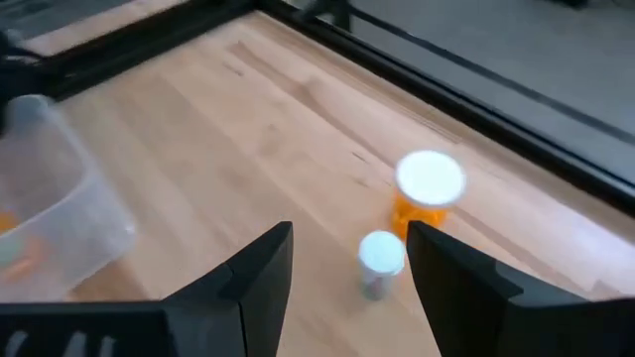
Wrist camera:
Is the white cap @ (429,188) neither left of the centre nor in the exact middle of the photo? Return JSON.
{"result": "yes"}
If I widen the canvas only on the side opposite where the white cap @ (429,188) lies relative to the gripper, do I extend the right or left edge? Return JSON.
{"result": "left"}
